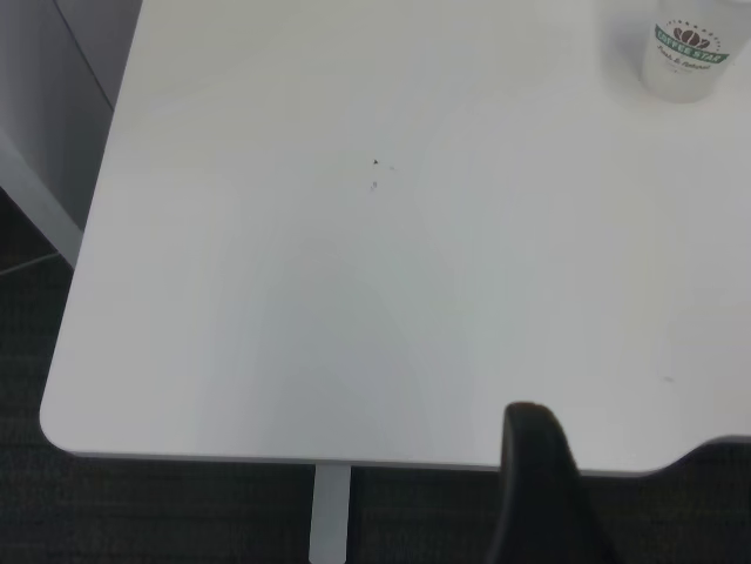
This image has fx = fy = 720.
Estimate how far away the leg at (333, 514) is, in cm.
135.8
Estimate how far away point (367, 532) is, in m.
1.361
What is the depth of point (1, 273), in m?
1.643
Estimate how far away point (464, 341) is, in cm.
49.2
